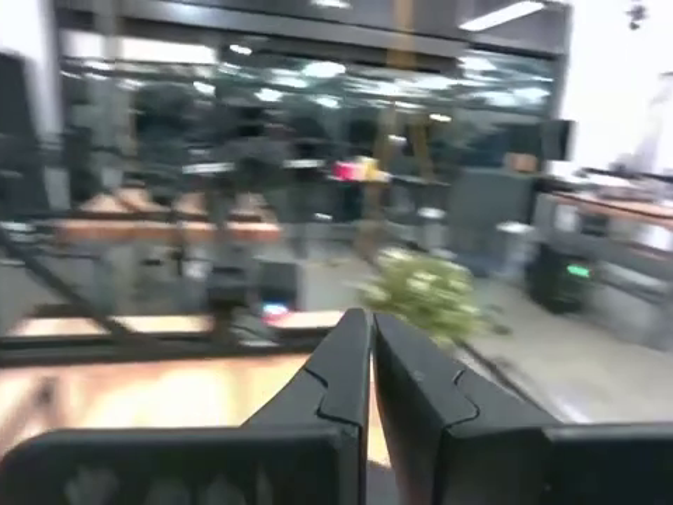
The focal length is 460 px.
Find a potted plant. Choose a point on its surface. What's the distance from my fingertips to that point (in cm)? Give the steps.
Where the fingertips would meet: pixel (382, 329), depth ~ 10.9 cm
Potted plant: pixel (418, 289), depth ~ 64.5 cm
Forward = object depth - fingertip depth = 64.5 - 10.9 = 53.6 cm
Right of the fingertips ~ 10.3 cm
Down from the fingertips ~ 3.6 cm
Distance = sqrt(forward**2 + right**2 + down**2) = sqrt(53.6**2 + 10.3**2 + 3.6**2) = 54.7 cm
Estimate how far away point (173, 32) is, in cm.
470.5
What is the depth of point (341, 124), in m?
4.978
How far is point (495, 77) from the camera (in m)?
4.928
